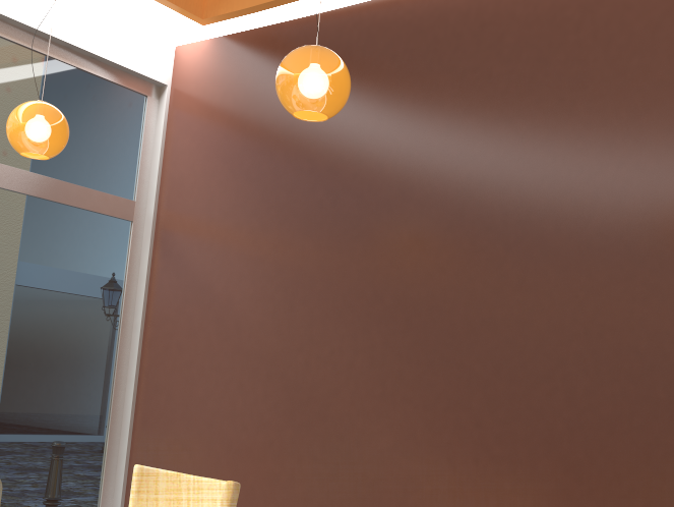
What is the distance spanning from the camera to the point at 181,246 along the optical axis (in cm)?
621

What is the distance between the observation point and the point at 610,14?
4309mm

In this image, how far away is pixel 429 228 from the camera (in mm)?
4917

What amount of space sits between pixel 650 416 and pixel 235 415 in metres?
2.73

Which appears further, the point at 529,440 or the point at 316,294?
the point at 316,294

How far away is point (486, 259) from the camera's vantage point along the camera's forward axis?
15.1 ft

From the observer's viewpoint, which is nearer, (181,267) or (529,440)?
(529,440)

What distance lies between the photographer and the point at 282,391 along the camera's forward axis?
5.43 meters

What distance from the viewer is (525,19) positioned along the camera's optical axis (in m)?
4.70

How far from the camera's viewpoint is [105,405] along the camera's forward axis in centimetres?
613

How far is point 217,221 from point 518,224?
2.29m

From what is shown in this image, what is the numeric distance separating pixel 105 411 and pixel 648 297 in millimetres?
3778

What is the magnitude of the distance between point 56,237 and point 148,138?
104 cm

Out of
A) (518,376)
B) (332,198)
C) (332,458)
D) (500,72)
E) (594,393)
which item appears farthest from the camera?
(332,198)

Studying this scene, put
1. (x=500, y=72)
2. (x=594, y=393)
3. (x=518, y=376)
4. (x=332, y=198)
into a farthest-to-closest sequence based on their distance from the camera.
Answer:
(x=332, y=198)
(x=500, y=72)
(x=518, y=376)
(x=594, y=393)

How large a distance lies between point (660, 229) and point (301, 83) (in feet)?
5.59

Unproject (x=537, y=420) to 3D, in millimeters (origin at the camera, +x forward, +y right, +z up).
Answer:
(4230, 956, -799)

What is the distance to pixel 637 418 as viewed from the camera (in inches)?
151

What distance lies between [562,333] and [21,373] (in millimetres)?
3346

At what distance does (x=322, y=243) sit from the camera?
17.8 feet

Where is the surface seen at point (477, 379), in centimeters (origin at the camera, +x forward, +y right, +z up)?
(453, 71, -64)

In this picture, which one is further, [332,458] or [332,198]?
[332,198]

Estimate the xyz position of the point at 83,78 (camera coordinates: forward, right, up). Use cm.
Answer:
(609, -165, 114)
